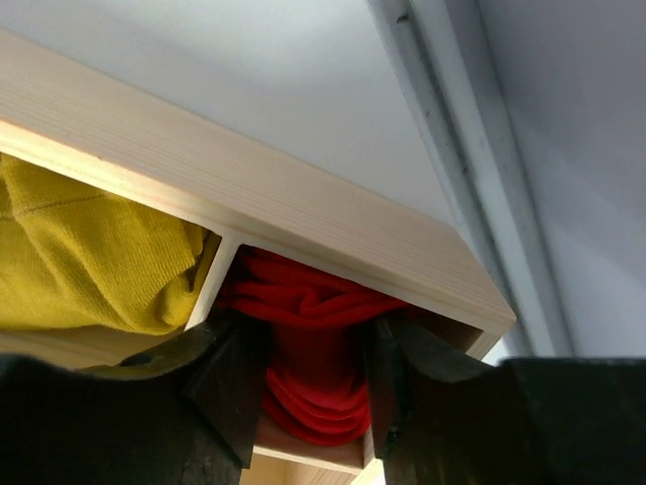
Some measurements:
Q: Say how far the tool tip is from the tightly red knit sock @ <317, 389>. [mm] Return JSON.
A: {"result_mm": 39}
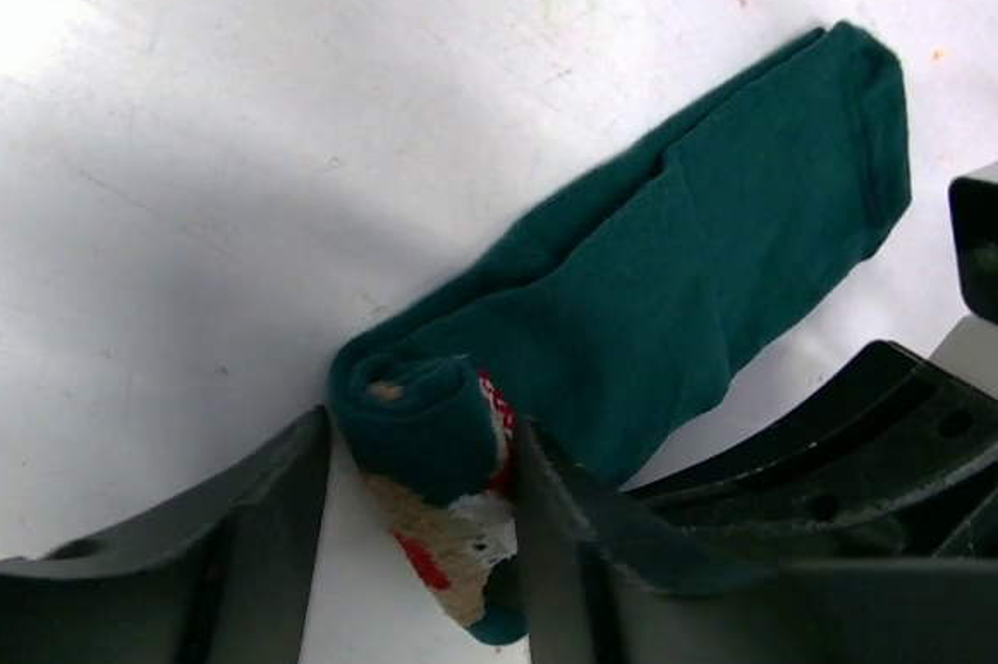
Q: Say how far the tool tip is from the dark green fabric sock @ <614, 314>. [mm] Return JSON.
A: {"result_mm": 65}
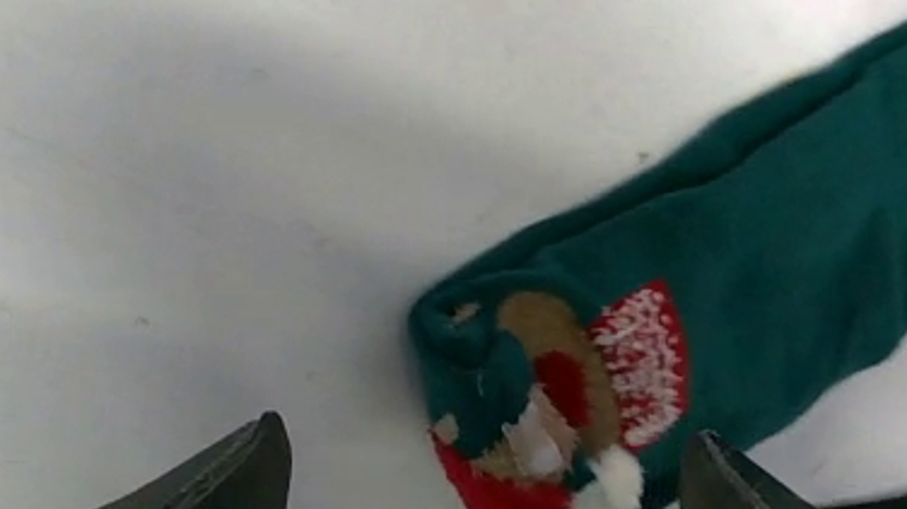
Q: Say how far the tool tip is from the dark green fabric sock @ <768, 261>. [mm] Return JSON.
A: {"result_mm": 110}
